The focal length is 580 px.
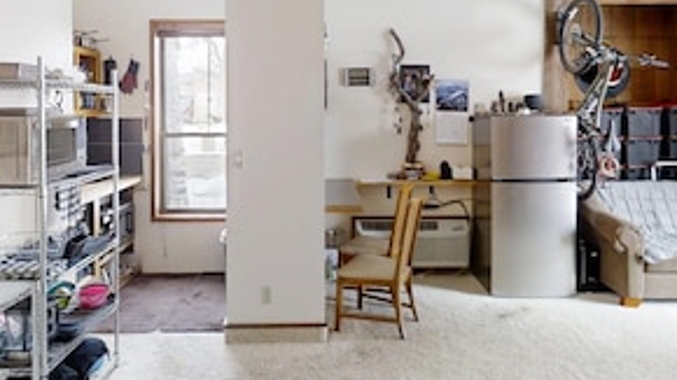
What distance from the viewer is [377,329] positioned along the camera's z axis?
3973 mm

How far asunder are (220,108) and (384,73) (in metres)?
1.52

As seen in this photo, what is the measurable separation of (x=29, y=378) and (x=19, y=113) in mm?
1313

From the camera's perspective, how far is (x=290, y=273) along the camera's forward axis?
3.71 meters

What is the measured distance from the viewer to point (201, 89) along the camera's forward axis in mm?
5194

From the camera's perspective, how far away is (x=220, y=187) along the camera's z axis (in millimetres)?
5339

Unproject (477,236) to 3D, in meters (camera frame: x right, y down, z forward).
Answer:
(1.21, 0.38, 5.20)

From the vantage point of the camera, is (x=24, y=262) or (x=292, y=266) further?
(x=292, y=266)

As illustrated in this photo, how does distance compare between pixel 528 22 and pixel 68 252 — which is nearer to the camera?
pixel 68 252

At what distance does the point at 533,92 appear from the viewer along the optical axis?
5.33m

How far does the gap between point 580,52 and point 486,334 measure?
275 centimetres

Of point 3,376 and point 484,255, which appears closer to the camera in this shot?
point 3,376

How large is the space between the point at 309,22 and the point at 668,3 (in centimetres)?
386

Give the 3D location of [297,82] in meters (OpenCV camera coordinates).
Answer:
(-0.26, -0.68, 3.53)

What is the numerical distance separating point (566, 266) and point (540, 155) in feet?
2.95

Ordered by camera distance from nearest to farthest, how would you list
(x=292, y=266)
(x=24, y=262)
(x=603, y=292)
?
(x=24, y=262), (x=292, y=266), (x=603, y=292)

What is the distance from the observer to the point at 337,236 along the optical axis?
16.9 feet

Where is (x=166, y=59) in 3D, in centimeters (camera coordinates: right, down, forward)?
(-155, -120, 512)

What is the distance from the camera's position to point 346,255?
421cm

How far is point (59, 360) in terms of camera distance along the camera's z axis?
2.82 metres

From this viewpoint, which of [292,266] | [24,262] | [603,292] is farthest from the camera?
[603,292]

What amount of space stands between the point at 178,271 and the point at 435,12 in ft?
10.8

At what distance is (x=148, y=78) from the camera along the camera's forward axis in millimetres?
5059
